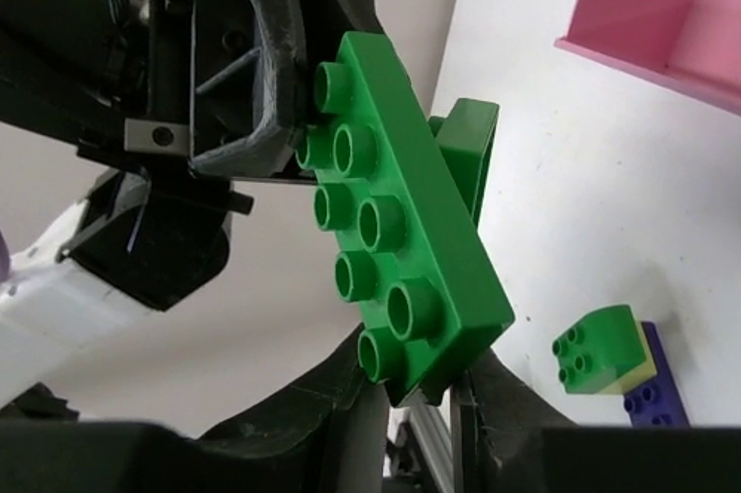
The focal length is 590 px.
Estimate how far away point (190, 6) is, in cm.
17.8
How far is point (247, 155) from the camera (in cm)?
14.0
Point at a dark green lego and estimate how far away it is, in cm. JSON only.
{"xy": [600, 355], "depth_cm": 29.3}
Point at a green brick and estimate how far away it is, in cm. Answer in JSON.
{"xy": [416, 268], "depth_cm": 9.2}
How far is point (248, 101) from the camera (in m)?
0.168
